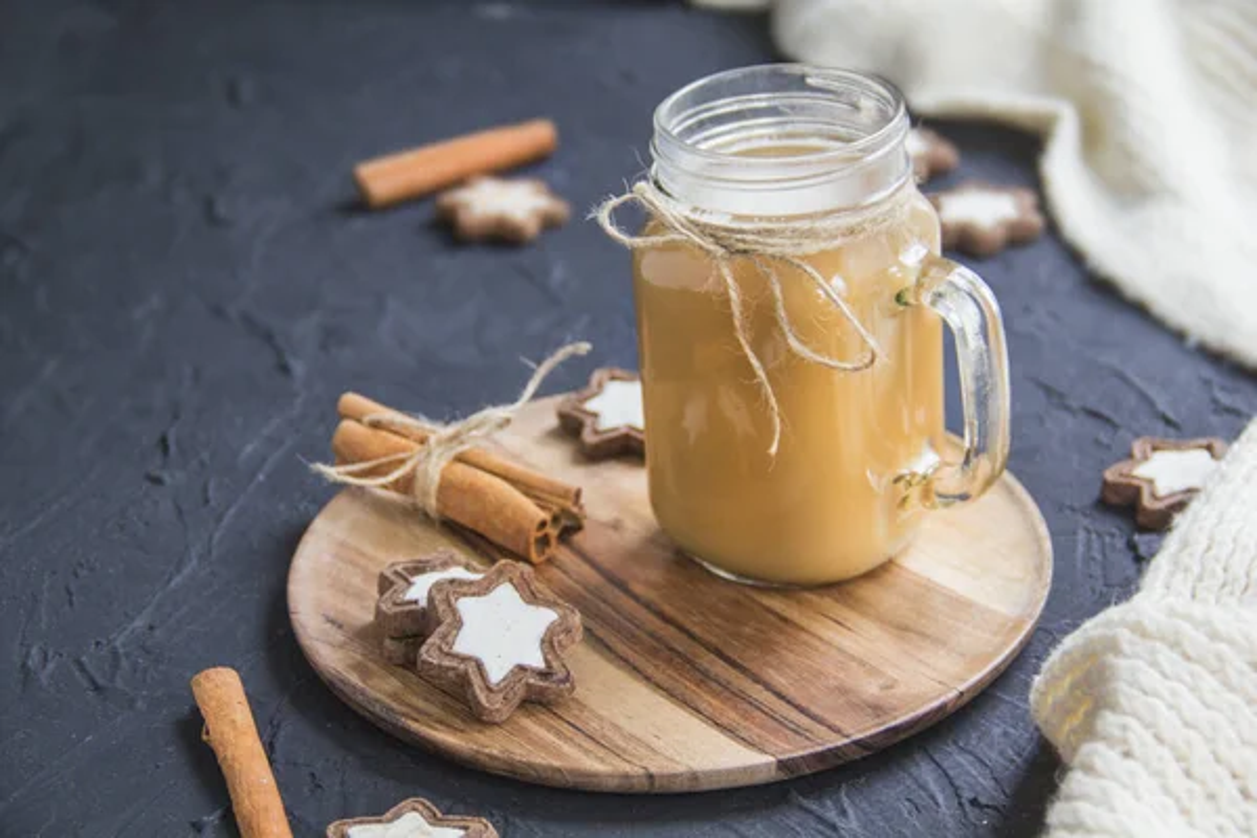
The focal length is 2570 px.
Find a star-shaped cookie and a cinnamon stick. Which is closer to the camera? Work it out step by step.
Star-shaped cookie: at (499, 642), depth: about 62.4 cm
Cinnamon stick: at (470, 455), depth: about 70.5 cm
Compare the depths: 62.4 < 70.5
Answer: star-shaped cookie
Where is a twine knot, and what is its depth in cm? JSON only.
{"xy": [765, 260], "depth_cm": 60.7}
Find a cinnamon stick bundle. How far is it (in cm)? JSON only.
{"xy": [461, 480], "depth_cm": 68.9}
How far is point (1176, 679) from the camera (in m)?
0.574
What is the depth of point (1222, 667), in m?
0.575
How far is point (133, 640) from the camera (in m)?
0.672
